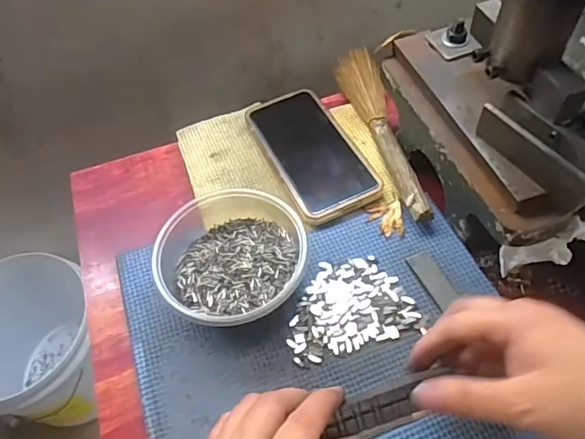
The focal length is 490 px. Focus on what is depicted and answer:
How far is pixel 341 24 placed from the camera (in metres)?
0.641

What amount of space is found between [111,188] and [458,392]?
14.54 inches

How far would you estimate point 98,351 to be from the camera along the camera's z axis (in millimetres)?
383

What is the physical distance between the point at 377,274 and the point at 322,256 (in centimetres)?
4.8

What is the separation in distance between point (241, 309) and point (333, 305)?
70 mm

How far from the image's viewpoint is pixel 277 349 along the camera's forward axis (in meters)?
0.364

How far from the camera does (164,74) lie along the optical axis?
0.662 m

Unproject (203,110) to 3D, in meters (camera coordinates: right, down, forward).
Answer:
(-0.126, -0.156, 0.701)

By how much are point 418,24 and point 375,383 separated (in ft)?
1.593

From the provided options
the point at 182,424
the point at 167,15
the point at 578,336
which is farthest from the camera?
the point at 167,15

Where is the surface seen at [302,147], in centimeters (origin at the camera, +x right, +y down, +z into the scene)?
(0.9, -6.9, 46.8)

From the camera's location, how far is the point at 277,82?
2.235 ft

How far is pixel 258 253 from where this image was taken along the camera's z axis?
38.6 cm

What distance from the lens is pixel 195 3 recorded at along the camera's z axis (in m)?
0.591

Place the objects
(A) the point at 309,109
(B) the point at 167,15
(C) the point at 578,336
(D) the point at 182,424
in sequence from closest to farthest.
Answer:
(C) the point at 578,336 < (D) the point at 182,424 < (A) the point at 309,109 < (B) the point at 167,15

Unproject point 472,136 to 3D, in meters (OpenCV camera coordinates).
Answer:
(0.135, -0.062, 0.369)

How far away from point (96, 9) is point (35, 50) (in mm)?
93

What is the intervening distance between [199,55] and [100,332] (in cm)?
39.5

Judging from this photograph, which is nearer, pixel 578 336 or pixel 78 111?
pixel 578 336

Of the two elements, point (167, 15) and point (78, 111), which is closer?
point (167, 15)

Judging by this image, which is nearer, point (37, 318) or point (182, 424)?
point (182, 424)

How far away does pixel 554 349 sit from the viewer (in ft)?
0.818

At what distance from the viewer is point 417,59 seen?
0.426 meters
